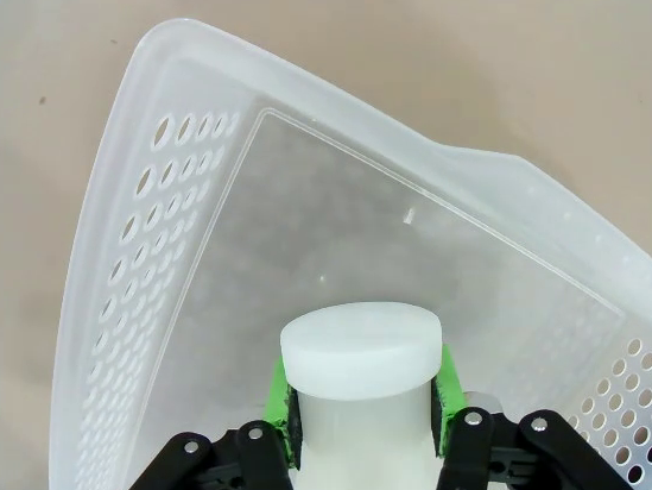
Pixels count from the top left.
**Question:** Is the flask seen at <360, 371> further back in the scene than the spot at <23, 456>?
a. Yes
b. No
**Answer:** b. No

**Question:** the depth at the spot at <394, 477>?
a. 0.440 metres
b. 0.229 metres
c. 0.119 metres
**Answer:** c. 0.119 metres

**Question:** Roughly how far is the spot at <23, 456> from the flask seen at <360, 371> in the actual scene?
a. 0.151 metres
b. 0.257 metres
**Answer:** b. 0.257 metres

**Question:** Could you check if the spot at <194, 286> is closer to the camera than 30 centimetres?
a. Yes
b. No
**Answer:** a. Yes

